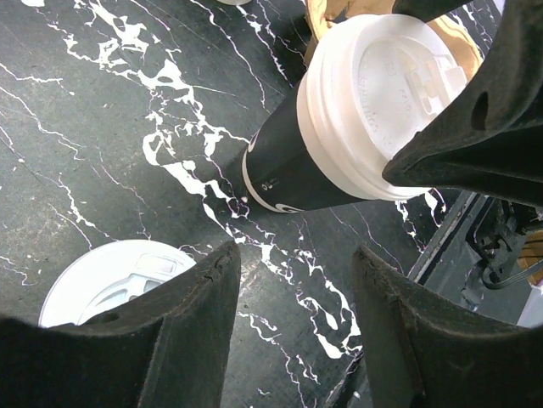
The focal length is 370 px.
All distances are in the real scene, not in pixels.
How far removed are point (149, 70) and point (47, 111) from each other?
0.066 metres

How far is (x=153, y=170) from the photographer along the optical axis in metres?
0.234

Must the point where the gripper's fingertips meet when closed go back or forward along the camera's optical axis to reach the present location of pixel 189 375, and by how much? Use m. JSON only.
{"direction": "back", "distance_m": 0.066}

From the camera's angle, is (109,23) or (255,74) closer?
(109,23)

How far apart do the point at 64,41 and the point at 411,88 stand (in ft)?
0.658

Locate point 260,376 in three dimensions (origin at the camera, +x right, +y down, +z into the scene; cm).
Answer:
(-0.6, 11.2, 23.7)

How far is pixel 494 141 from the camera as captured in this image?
0.336ft

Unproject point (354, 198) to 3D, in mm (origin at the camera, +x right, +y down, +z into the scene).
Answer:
(43, -3, 186)

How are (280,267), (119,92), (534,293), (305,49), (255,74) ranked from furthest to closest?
(534,293) > (305,49) > (255,74) > (280,267) > (119,92)

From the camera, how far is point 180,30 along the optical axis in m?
0.262

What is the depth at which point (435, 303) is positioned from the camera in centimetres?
8.4

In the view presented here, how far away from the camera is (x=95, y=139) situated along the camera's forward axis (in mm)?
222

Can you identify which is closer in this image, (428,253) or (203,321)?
(203,321)

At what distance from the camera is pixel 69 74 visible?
0.223 metres

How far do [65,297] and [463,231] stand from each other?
348 mm

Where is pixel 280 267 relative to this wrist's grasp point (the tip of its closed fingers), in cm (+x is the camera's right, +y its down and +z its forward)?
(-0.3, 2.5, 11.1)

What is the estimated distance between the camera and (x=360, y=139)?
149 millimetres

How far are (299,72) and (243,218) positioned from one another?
136 millimetres

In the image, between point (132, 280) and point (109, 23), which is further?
point (109, 23)

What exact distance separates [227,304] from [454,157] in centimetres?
8.9

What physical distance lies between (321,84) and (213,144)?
4.69 inches

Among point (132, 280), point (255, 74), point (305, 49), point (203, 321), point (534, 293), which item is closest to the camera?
point (203, 321)

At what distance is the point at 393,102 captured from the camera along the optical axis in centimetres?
16.0

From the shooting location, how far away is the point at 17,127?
206 millimetres

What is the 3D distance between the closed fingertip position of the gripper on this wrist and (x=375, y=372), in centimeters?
6.0

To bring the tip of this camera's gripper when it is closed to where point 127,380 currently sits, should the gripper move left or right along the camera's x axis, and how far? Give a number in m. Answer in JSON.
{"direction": "left", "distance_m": 0.031}

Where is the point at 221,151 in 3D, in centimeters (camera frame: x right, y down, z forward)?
(-3.3, -3.6, 25.8)
